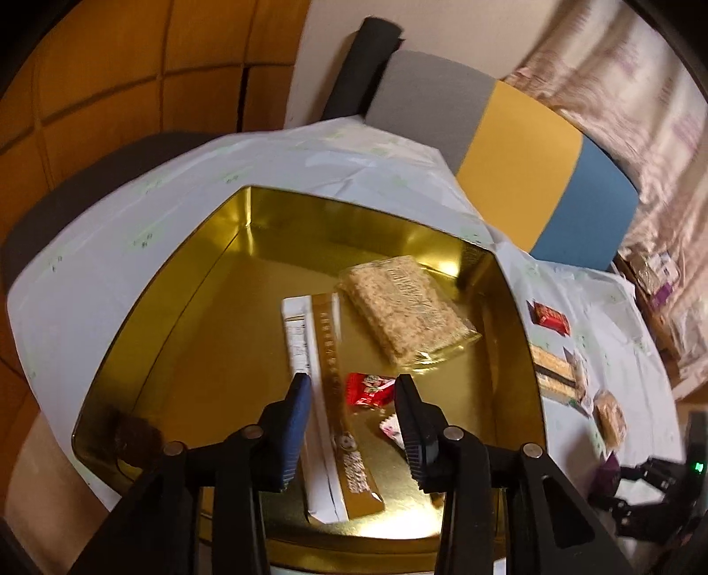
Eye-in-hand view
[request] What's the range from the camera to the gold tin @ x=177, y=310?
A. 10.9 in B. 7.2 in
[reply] B. 7.2 in
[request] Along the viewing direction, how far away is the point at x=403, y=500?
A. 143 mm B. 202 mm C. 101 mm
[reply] A. 143 mm
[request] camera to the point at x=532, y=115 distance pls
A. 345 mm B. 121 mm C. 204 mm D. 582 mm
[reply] D. 582 mm
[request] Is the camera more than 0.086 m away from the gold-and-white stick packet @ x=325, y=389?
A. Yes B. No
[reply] A. Yes
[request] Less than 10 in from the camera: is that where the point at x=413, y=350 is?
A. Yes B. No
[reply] A. Yes
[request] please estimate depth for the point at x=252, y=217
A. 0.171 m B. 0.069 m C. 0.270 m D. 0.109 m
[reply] C. 0.270 m
